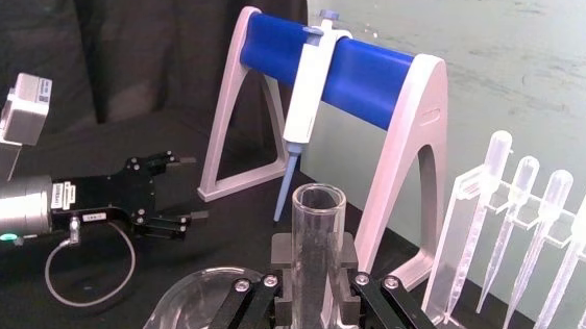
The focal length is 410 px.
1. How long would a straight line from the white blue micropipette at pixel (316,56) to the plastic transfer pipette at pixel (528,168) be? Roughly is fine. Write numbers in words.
twenty-one centimetres
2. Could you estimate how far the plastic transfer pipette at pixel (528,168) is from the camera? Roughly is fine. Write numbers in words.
thirty centimetres
